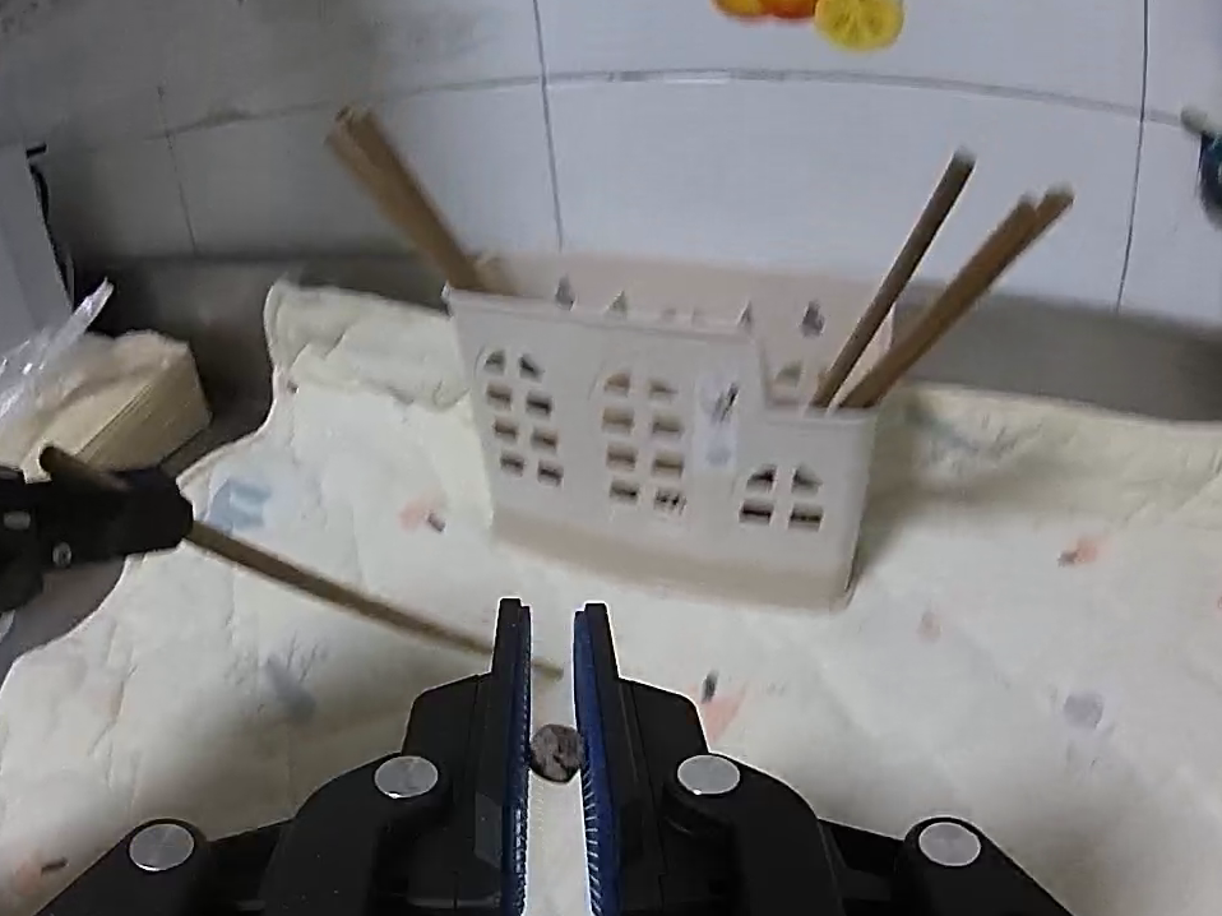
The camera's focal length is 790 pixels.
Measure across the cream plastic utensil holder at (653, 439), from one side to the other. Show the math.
Actual span ~ 15.0 cm
Edges: (645, 578), (668, 264)
Span in the image = sqrt((668 - 645)**2 + (578 - 264)**2) = 315 px
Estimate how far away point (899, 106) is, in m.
0.344
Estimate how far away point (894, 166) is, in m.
0.361
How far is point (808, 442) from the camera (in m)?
0.305
